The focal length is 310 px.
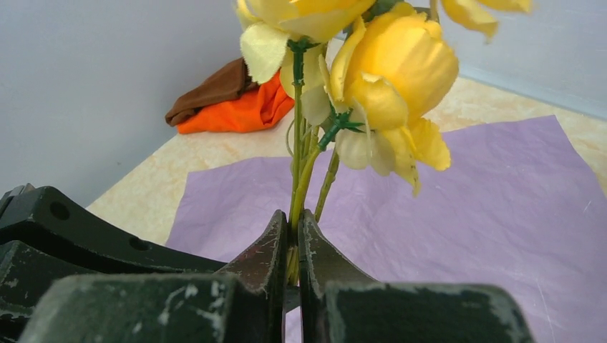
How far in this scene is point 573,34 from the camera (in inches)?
13.73

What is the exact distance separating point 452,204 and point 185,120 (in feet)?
1.61

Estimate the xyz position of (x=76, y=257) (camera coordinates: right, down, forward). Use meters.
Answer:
(-0.084, 0.031, 0.113)

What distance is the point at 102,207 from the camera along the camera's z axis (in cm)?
56.9

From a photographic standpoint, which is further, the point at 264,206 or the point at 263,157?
the point at 263,157

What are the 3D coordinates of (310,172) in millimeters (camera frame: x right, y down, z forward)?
(3, 0, 126)

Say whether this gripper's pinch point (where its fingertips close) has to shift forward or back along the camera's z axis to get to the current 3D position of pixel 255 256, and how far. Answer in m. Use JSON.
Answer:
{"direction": "back", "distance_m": 0.060}

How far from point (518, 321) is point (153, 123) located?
0.71 metres

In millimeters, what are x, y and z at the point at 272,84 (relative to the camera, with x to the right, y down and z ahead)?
(-57, -161, 559)

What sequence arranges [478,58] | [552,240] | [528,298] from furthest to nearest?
[478,58] > [552,240] > [528,298]

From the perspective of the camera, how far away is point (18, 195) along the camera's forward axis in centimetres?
11.3

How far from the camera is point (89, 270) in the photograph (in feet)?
0.37

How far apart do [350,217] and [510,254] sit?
0.17 metres

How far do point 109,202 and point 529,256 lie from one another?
64.5cm

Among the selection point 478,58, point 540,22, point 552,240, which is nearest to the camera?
point 552,240

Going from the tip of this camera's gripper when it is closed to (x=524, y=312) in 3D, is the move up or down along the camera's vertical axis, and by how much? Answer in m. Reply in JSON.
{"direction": "down", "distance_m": 0.109}

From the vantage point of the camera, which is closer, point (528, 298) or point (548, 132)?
point (528, 298)

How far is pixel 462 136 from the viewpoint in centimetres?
41.1

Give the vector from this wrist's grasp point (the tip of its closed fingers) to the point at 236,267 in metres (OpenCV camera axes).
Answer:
(-0.014, 0.004, -0.068)

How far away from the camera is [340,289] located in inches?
1.32

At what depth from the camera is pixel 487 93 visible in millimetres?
442

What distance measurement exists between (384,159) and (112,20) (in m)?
0.60

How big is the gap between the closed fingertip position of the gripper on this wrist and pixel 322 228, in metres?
0.26

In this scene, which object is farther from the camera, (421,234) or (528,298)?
(421,234)

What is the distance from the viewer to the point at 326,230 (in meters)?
0.40

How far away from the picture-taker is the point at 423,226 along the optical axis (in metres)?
0.36

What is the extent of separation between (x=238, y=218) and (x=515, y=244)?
34.3 cm
